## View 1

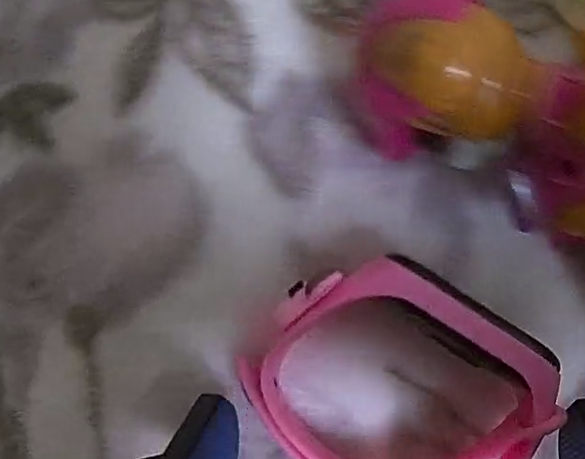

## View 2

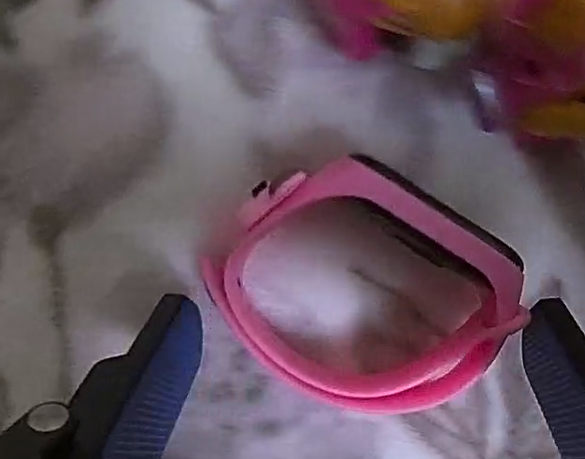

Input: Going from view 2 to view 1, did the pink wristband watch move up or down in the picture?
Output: Down.
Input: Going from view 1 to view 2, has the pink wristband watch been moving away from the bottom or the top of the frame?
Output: The bottom.
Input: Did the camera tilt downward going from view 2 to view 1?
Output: No.
